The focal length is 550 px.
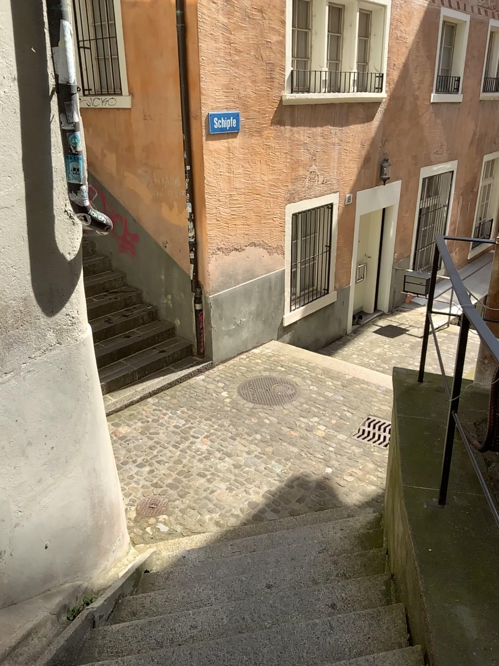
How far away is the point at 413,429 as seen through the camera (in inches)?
115

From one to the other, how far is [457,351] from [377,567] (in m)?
1.28

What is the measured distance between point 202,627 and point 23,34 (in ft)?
8.15

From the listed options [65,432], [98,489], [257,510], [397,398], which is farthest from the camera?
[257,510]

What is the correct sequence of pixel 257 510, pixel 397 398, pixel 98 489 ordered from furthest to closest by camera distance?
pixel 257 510 > pixel 397 398 > pixel 98 489

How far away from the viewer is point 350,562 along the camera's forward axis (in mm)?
2945

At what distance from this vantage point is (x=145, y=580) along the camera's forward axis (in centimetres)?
318

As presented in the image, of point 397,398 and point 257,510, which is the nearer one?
point 397,398

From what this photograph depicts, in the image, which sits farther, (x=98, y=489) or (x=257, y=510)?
(x=257, y=510)

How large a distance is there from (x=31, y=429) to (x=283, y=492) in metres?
2.86

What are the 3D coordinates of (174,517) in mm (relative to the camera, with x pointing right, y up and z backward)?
(-594, -1450, -4309)

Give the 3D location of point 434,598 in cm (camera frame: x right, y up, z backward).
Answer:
(64, -94, -194)

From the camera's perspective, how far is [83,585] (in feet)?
9.30

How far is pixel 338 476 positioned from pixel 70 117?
3.82m

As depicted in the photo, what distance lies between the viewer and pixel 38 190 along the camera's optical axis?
2.13 meters

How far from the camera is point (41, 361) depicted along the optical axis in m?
2.35

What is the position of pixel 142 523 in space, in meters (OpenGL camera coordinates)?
(-0.82, -1.45, -4.20)

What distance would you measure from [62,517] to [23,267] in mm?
1221

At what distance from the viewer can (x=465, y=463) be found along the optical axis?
8.73ft

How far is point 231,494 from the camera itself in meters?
4.77

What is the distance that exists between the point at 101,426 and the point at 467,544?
1.81 meters

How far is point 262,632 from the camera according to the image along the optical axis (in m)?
2.29
